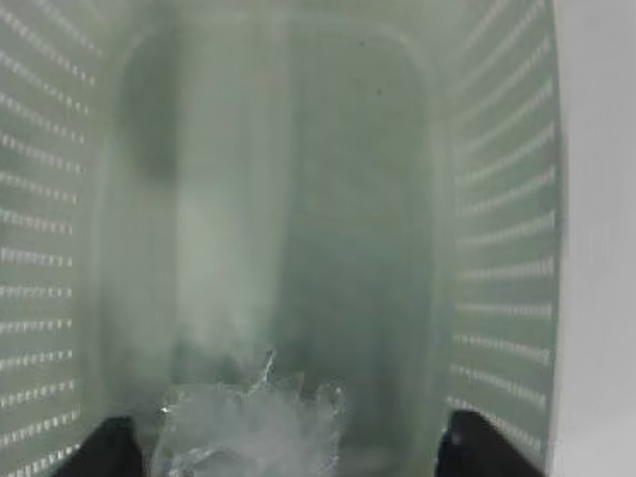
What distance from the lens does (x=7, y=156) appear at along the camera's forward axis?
24.7 cm

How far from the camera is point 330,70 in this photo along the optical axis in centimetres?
30.0

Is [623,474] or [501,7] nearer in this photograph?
[501,7]

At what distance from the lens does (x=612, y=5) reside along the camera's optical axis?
30.3 cm

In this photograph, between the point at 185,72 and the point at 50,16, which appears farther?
the point at 185,72

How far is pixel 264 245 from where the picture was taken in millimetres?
295

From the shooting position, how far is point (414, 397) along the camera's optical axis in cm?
29.0

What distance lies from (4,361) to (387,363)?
12.6 centimetres

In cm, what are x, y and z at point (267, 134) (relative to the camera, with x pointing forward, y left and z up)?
(29.8, 1.8, 3.7)

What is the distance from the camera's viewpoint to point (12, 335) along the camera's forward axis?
25.1 centimetres

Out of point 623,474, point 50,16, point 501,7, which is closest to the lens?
point 501,7

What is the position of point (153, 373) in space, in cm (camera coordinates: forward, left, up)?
(29.1, 5.8, -4.7)

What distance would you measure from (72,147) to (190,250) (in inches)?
2.10

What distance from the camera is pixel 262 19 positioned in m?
0.301

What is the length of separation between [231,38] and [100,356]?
0.122 meters

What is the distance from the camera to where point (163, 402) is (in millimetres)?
290

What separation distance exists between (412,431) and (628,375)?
77 millimetres

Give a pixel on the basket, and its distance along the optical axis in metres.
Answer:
[19,277], 0.256 metres

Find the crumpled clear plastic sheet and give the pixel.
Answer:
(248, 450)
